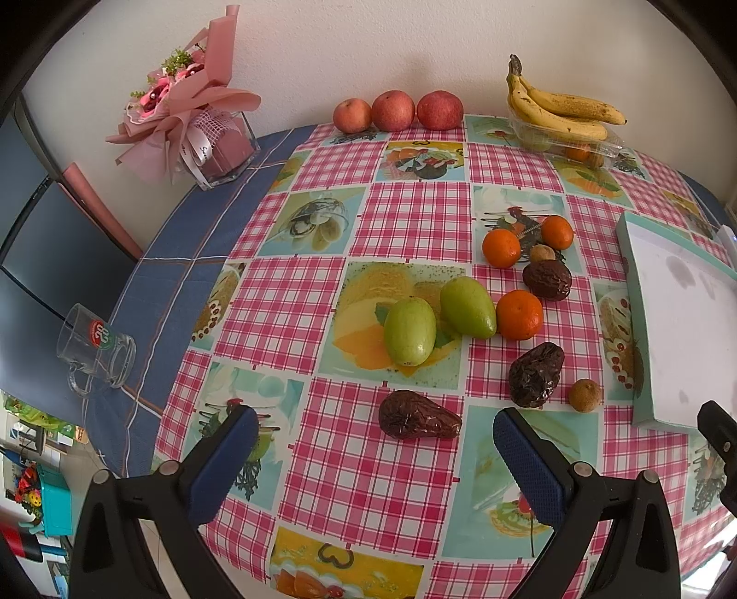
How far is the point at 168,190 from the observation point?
712mm

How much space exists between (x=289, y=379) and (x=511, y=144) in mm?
441

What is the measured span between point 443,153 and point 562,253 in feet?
0.700

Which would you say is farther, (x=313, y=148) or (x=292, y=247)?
(x=313, y=148)

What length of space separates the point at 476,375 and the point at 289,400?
149 millimetres

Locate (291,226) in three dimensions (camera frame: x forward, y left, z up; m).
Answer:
(0.321, 0.100, 0.120)

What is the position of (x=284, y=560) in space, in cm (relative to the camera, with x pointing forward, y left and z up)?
(15.3, 6.8, -18.1)

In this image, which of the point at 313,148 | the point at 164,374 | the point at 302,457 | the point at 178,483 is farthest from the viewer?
the point at 313,148

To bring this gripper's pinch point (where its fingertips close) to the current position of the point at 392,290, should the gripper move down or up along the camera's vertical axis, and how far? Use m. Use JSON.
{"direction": "up", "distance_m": 0.065}

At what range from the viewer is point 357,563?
14.7 cm

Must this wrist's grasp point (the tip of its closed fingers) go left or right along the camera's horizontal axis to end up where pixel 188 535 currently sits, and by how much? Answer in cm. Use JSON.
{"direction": "left", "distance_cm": 4.1}

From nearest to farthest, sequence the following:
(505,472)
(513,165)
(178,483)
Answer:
(178,483) → (505,472) → (513,165)

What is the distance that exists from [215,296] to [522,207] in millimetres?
366

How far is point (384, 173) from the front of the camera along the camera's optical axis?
1.076ft

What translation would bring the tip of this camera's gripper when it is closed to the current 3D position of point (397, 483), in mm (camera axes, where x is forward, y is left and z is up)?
(43, -17, -75)

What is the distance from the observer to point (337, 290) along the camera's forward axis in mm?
262

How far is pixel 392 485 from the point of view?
17.3 centimetres

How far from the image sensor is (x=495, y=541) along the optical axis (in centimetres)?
13.7

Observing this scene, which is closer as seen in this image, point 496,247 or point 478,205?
point 496,247

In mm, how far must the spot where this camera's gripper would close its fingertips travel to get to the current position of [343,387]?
91

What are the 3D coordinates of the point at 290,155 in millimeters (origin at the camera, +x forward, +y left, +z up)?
(426, 148, 303)

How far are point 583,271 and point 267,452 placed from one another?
32.9 cm

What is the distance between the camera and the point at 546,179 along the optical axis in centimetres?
27.3

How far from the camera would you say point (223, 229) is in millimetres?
359

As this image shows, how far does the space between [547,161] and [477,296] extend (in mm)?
288

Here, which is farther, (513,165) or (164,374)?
(513,165)

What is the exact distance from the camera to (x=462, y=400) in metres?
0.194
